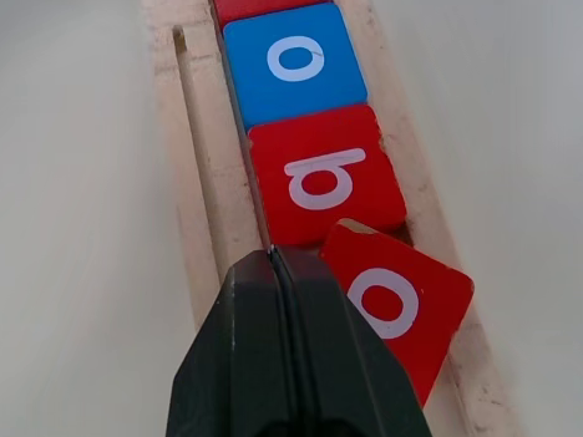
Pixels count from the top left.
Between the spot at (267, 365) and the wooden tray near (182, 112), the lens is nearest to the spot at (267, 365).
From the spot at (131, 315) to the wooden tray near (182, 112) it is 0.05 metres.
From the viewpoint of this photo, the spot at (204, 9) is 0.12 metres away.
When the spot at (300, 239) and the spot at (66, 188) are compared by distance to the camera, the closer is the spot at (300, 239).
